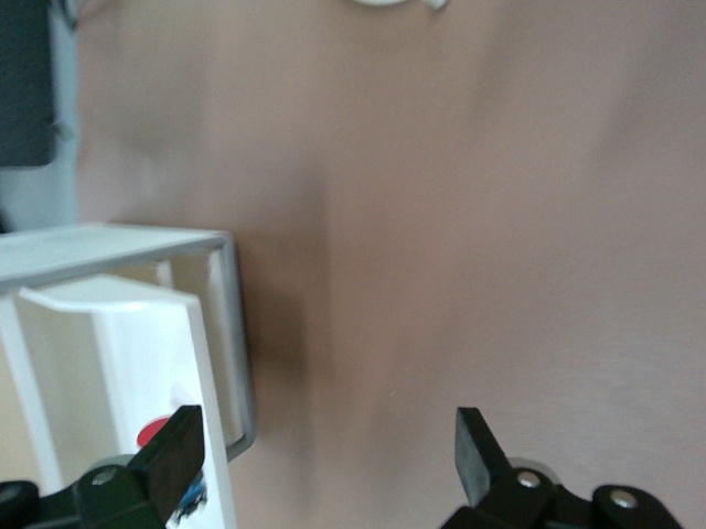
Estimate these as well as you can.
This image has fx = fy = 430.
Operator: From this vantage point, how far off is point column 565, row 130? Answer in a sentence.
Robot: Point column 565, row 130 has a depth from the camera of 272 mm.
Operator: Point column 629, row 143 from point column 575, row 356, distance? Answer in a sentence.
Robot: Taking depth into account, point column 629, row 143 and point column 575, row 356 are 143 mm apart.
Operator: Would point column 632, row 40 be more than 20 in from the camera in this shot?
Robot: no
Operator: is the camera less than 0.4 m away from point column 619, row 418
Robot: yes
